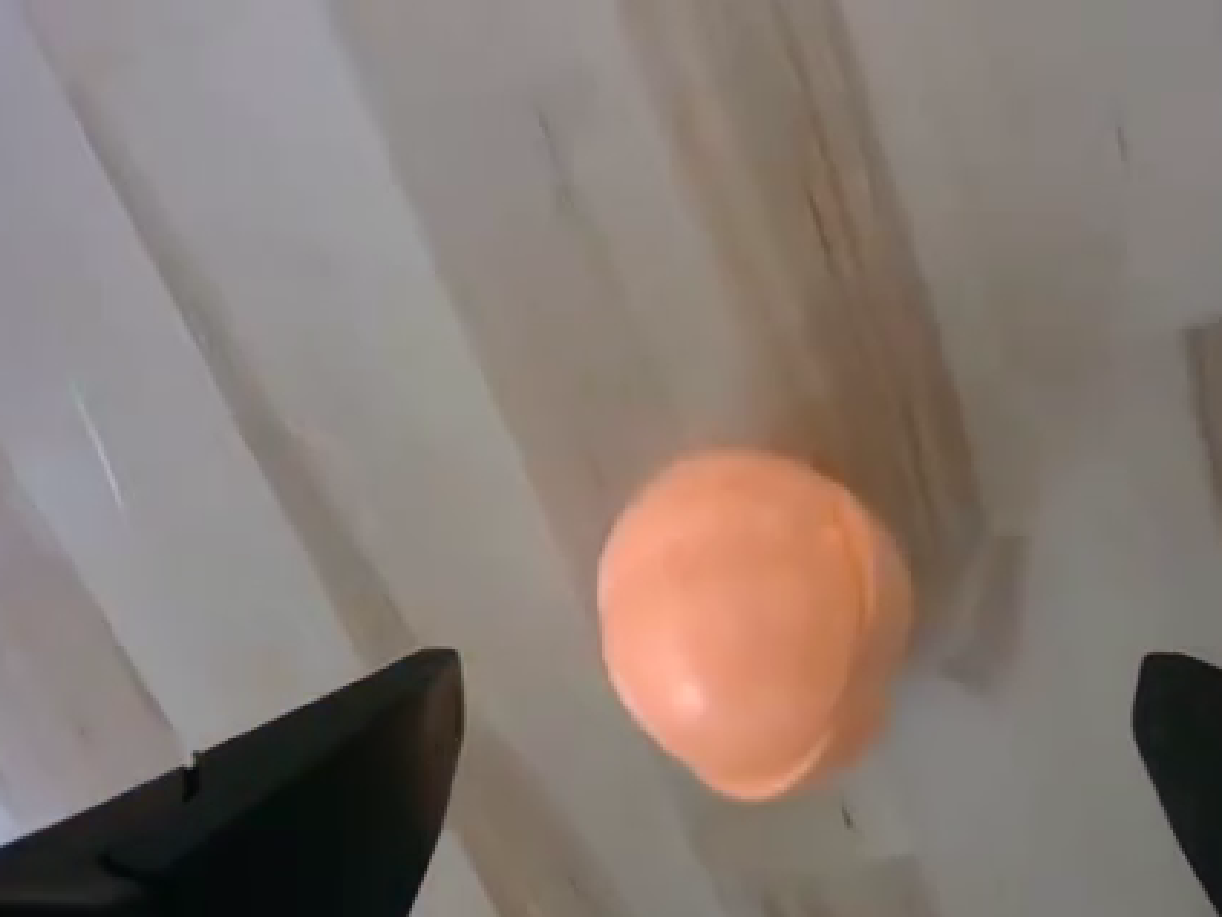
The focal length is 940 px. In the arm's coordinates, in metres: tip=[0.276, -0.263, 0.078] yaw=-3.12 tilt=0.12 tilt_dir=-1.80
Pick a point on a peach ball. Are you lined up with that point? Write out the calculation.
Peach ball: at (750, 612)
Spot straight below the gripper: (778, 594)
Gap right in the image ≈ -0.005 m
Gap up in the image ≈ -0.003 m
Image right, in the arm's axes = (cos(yaw), sin(yaw)) = (cos(-3.12), sin(-3.12)) = (-1.000, -0.022)
Image up, in the arm's axes = (-sin(yaw), cos(yaw)) = (0.022, -1.000)
Move = gap right × image right + gap up × image up = -0.005 × (-1.000, -0.022) + (-0.003) × (0.022, -1.000) = (0.005, 0.003) m
Goal = tip + move = (0.276, -0.263) + (0.005, 0.003) = (0.281, -0.260) m
Distance to move = √(0.005² + 0.003²) = 0.006 m
Lined up (within 0.02 m)? 0.006 < 0.02, so yes
